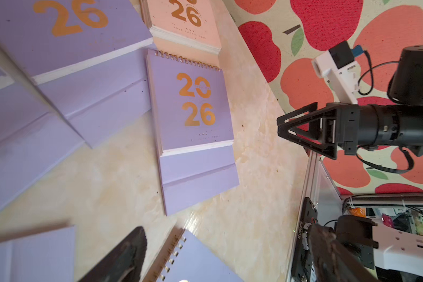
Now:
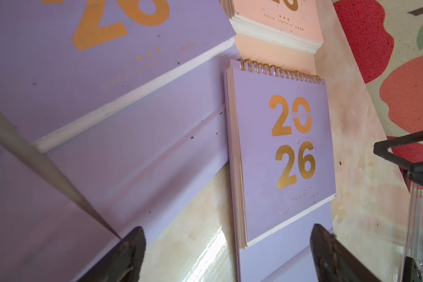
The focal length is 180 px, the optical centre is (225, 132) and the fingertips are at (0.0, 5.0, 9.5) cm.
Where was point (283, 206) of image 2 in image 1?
[189, 137]
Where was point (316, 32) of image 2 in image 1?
[216, 40]
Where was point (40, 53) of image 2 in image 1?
[34, 36]
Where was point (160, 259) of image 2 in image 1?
[107, 155]
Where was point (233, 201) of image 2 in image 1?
[155, 131]
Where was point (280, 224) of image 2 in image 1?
[188, 147]
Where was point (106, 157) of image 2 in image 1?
[71, 93]
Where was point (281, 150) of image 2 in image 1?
[187, 104]
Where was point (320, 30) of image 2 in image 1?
[218, 39]
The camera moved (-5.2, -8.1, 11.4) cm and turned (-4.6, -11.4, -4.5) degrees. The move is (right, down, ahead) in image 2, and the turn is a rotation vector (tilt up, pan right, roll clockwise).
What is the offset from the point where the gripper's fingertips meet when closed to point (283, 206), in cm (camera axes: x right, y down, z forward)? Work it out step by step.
Same point in image 1: (189, 137)
Lens distortion: small
Without the rotation = (189, 137) rotated by (4.6, 11.4, 4.5) degrees = (226, 121)
Shift in y = 121 - 206 = -85 px
Pixels from centre = 121 - 132 = -11 px
Depth = (focal length * move down - pixels from centre * move ahead) / shift = (180 * (-8.1) - (-11) * 11.4) / (-85) = (-1458 - (-125.4)) / (-85) = -1332.6 / (-85) = 15.7 cm
Right of the camera ≈ 5.1 cm
Down from the camera ≈ 6.2 cm
From the fingertips = (right, down, depth) - fingertips = (5.1, 6.2, 15.7) - (0.0, 5.0, 9.5) = (5.1, 1.2, 6.2) cm
Between the fingers? no
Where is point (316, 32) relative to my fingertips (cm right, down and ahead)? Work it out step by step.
Same point in image 1: (216, 40)
Lens distortion: small
Without the rotation = (216, 40) rotated by (4.6, 11.4, 4.5) degrees = (261, 20)
Shift in x = 261 - 316 = -55 px
Pixels from centre = 261 - 225 = 36 px
Depth = (focal length * move right - pixels from centre * move ahead) / shift = (180 * (-5.2) - 36 * 11.4) / (-55) = (-936 - 410.4) / (-55) = -1346.4 / (-55) = 24.5 cm
Right of the camera ≈ 12.5 cm
Down from the camera ≈ -12.8 cm
From the fingertips = (right, down, depth) - fingertips = (12.5, -12.8, 24.5) - (0.0, 5.0, 9.5) = (12.5, -17.8, 15.0) cm
Between the fingers? no
